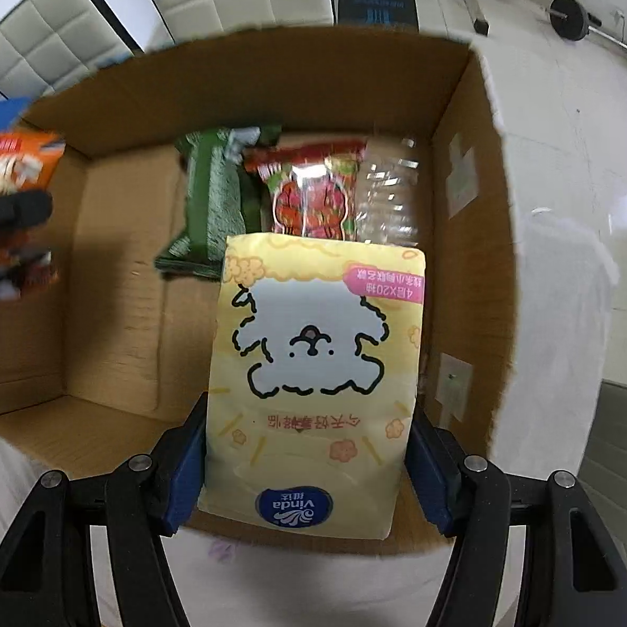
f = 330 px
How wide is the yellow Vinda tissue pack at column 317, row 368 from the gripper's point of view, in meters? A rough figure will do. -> Approximately 0.06 meters
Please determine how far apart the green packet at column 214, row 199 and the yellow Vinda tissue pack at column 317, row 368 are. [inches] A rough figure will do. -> Approximately 6 inches
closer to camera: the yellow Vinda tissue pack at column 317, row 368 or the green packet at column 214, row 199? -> The yellow Vinda tissue pack
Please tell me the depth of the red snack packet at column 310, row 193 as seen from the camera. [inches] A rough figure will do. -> Approximately 8 inches
